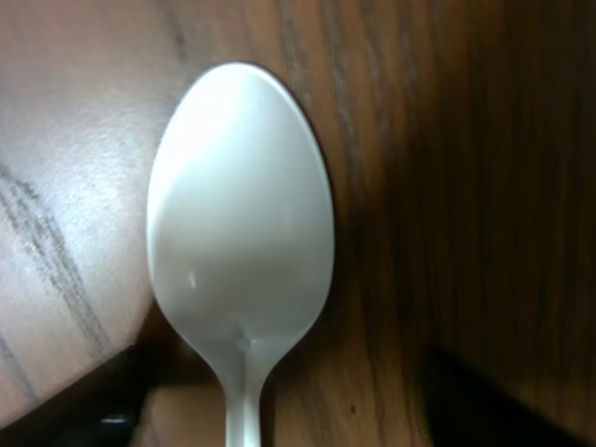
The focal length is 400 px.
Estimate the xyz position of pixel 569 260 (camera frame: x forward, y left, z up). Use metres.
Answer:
(0.090, -0.059, -0.008)

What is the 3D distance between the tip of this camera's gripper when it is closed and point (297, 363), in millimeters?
5

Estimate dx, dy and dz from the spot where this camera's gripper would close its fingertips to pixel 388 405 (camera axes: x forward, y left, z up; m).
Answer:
(0.008, -0.028, -0.012)

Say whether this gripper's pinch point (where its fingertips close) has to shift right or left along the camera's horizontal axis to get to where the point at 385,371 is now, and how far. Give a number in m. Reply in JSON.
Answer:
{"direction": "right", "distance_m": 0.027}

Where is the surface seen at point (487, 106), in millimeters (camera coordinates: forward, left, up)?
(77, -35, 22)

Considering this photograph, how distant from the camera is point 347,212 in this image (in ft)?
0.273

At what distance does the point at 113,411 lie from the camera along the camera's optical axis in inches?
2.99

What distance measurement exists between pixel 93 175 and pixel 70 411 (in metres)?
0.043

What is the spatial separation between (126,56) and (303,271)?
5.3 centimetres

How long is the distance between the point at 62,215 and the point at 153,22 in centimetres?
4.2

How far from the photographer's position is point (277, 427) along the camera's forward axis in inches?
4.07

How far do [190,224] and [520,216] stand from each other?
6.8cm

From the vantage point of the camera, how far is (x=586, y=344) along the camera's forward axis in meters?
0.099

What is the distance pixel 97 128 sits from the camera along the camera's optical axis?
7.4 cm

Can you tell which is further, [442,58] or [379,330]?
[379,330]

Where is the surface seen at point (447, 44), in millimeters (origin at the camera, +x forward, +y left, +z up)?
(73, -27, 32)

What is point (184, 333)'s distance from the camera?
0.089 m

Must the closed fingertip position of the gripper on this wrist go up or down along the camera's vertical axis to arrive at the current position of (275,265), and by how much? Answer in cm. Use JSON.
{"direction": "up", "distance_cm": 2.5}

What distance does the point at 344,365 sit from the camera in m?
0.097

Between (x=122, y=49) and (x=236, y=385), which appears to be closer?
(x=122, y=49)

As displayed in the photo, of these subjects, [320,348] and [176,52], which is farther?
[320,348]

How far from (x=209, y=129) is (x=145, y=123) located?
0.041ft

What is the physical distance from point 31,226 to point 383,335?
0.264 ft

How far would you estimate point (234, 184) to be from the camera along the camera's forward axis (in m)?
0.076

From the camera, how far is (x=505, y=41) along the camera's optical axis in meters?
0.073
